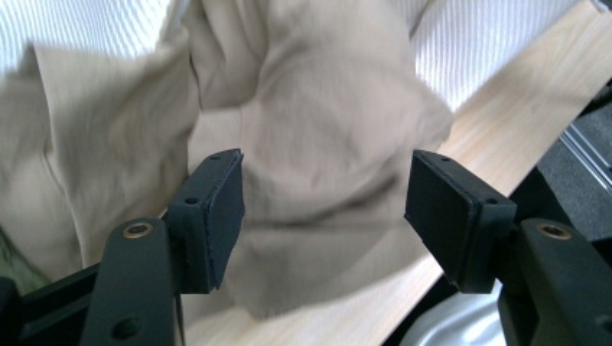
[INFO] Distance (pixel (335, 317), pixel (425, 271)) (centimetres): 7
[INFO] Distance (pixel (459, 240), pixel (465, 307)) (centimetres): 21
[INFO] Distance (pixel (501, 208), pixel (207, 173)) (centimetres): 8
[INFO] pixel (501, 208) camera depth (centimetres): 7
